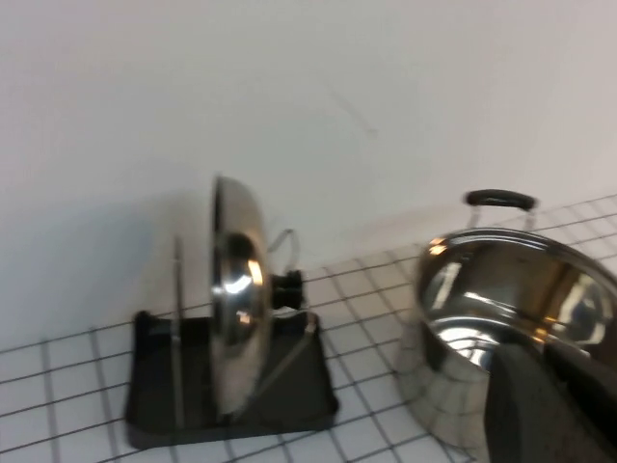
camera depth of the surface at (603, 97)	0.822 m
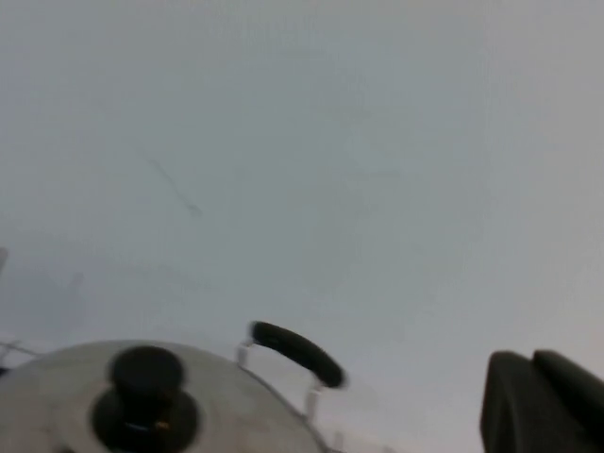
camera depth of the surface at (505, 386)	0.103 m
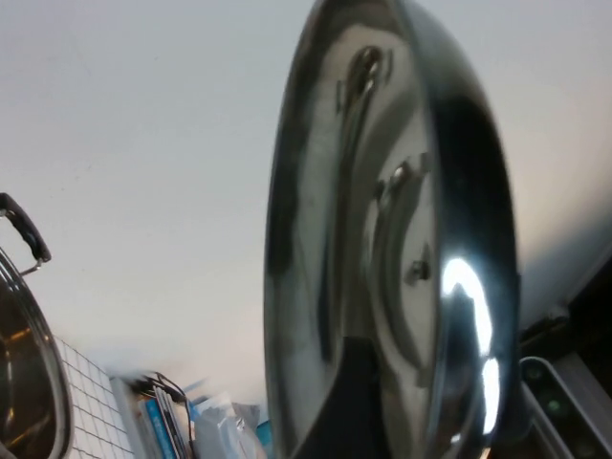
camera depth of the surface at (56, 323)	0.950 m
